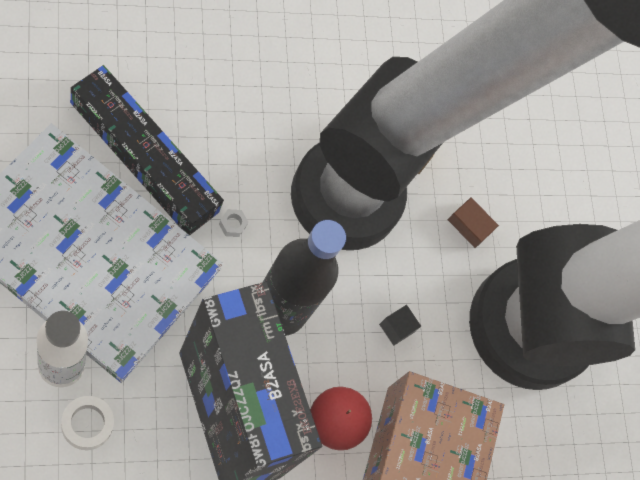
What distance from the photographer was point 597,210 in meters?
1.344

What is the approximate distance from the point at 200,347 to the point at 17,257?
0.750 feet

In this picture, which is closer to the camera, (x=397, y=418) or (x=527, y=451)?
(x=397, y=418)

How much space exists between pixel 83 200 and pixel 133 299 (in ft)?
0.380

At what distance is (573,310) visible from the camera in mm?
1113

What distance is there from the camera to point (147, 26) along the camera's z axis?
1299mm

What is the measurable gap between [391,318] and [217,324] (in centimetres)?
27.4

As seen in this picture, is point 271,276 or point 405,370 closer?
point 271,276

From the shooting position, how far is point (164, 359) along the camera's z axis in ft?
3.881

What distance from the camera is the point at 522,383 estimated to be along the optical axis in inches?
48.66

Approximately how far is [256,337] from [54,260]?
0.913ft

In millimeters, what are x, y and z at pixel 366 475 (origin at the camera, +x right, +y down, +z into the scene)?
(46, 235, 1174)

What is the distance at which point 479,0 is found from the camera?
4.603 ft

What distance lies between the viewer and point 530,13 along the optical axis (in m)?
0.818

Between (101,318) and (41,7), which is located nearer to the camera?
(101,318)

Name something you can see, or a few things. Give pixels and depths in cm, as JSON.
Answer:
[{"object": "box", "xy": [145, 150], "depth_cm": 120.8}]

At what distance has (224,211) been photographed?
124.8 cm

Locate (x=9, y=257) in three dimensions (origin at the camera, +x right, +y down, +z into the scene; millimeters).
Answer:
(-307, 17, 1164)
